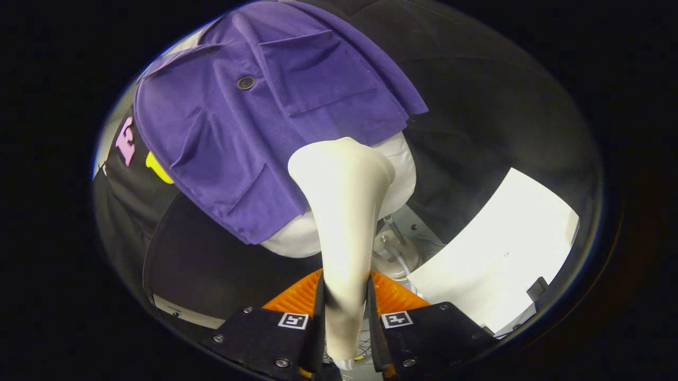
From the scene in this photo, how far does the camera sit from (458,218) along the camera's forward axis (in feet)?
2.87

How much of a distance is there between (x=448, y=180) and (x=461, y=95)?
50.4 centimetres

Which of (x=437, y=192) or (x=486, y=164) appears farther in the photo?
(x=437, y=192)

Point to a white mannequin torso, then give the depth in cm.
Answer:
[400,174], 26.3 cm

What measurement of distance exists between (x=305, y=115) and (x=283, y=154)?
60 millimetres

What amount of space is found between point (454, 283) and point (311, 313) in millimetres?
370

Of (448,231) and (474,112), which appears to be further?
(448,231)

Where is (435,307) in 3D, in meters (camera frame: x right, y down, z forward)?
(0.047, 0.066, 0.063)

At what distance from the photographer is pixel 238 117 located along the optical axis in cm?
15.4

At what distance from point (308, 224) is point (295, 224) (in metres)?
0.02

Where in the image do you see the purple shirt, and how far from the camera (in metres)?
(249,116), 0.159 metres

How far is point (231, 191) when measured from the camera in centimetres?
21.5

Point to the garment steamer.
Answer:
(341,211)

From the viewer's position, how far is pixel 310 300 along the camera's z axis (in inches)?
3.61

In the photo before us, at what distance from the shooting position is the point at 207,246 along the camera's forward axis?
0.24 metres

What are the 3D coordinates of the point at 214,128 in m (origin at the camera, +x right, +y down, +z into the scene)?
(-0.170, -0.104, 0.162)

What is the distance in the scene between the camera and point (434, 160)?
756 millimetres

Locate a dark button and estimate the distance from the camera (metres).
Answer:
[246, 82], 0.136 metres

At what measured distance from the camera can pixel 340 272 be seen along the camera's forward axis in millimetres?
116

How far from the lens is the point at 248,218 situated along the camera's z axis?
0.24m

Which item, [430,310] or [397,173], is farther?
[397,173]

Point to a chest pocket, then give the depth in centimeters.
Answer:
[318, 69], 15.1 centimeters
